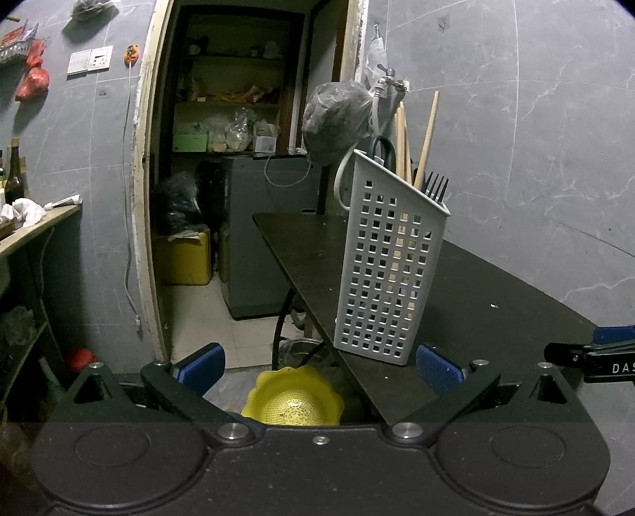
depth offset the spot at column 492, row 130 relative to the spot at column 409, row 264: 341 millimetres
the spot at column 318, row 19 camera distance: 1505 millimetres
depth of the spot at column 189, row 159: 1886 millimetres
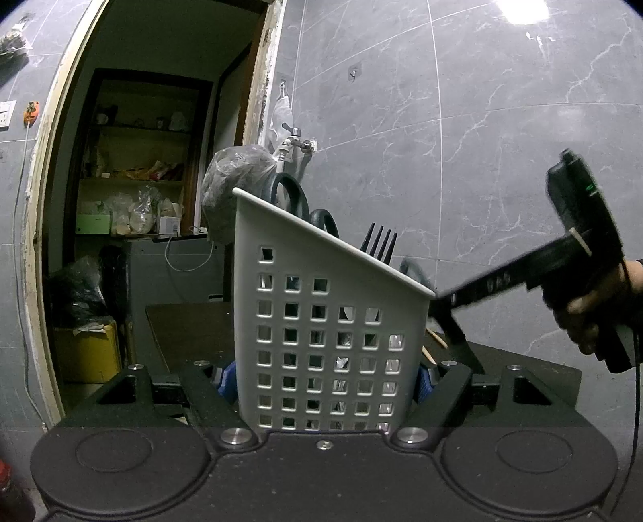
depth offset the spot at column 116, row 139 relative to the spot at column 180, row 278: 407 millimetres
the spot at column 168, row 247 camera distance: 1125 millimetres
depth of the spot at column 531, row 113: 386 millimetres
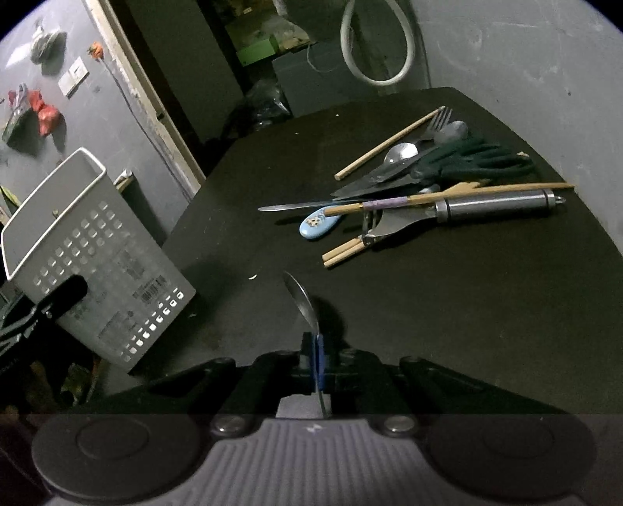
depth offset the spot at column 321, row 74 relative to the spot at column 374, row 256: 713 millimetres
the spot at column 235, row 185 camera distance: 388 millimetres
depth of the spot at column 185, row 75: 1406 millimetres
